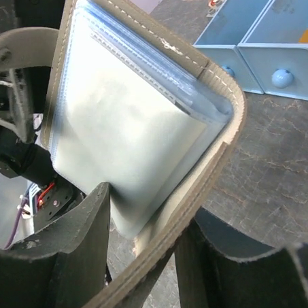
From the jaws, how far left or right is the pale blue-grey sleeves located at (122, 122) in centimetres? Number only. Count right as positive. -0.7
Could you tell me how far to the left or right the card holder located at (220, 139) is from the fingers in centimetres? Number only. Use signs: + is right. 2.7
